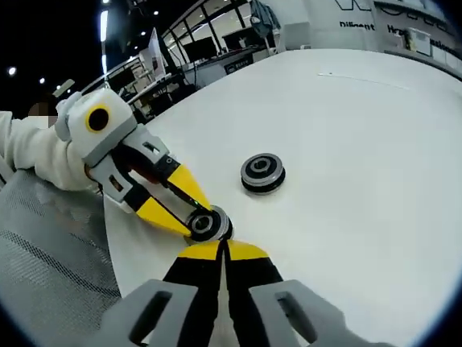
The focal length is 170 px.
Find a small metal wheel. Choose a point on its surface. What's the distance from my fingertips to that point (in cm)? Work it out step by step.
Where the fingertips would meet: pixel (223, 238), depth: about 12.5 cm
Small metal wheel: pixel (262, 172), depth: about 15.1 cm
Forward = object depth - fingertip depth = 15.1 - 12.5 = 2.6 cm
Right of the fingertips: about 3.6 cm
Down from the fingertips: about -5.1 cm
Total distance = sqrt(forward^2 + right^2 + down^2) = sqrt(2.6^2 + 3.6^2 + (-5.1)^2) = 6.8 cm
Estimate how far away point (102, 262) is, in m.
0.172
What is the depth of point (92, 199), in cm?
26.8
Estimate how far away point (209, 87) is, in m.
0.630
